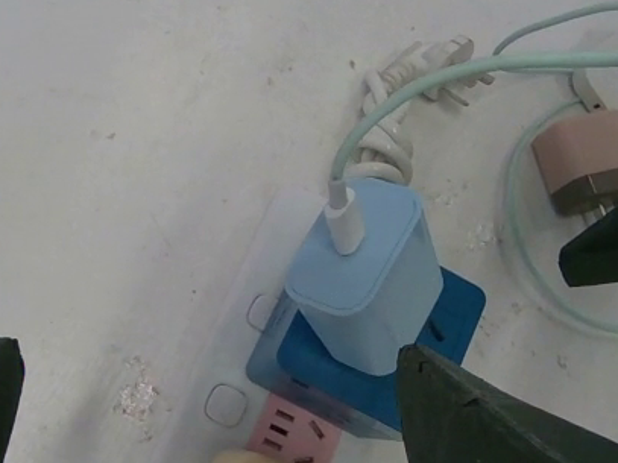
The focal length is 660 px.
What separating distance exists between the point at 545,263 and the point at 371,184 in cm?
19.2

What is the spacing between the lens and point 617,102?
1.271 ft

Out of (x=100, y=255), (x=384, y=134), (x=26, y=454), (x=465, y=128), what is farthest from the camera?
(x=465, y=128)

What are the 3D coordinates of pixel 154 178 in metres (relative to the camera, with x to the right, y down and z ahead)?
(-0.075, -0.026, 0.314)

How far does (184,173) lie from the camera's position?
0.318 m

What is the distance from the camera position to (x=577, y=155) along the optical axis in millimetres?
342

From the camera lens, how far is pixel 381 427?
0.734ft

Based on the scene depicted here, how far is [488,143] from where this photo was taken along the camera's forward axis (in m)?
0.362

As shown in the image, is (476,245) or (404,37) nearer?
(476,245)

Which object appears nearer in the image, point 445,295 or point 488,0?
point 445,295

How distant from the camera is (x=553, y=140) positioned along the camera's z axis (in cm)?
35.1

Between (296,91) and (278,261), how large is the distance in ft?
0.343

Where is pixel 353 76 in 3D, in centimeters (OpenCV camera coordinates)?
(2.2, -8.0, 35.6)

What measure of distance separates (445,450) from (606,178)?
0.264 meters

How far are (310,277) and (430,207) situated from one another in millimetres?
174

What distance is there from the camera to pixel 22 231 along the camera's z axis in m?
0.291

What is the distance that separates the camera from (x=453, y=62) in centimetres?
34.3

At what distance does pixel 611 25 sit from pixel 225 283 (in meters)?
0.271

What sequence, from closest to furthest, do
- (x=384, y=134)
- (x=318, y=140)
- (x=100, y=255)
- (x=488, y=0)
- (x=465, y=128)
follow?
(x=100, y=255)
(x=384, y=134)
(x=318, y=140)
(x=465, y=128)
(x=488, y=0)

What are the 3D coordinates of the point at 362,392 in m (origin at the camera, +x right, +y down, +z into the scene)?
(0.017, 0.053, 0.215)

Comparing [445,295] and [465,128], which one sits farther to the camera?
[465,128]

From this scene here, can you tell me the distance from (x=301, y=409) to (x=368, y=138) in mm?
129

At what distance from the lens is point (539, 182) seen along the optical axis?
0.362 m
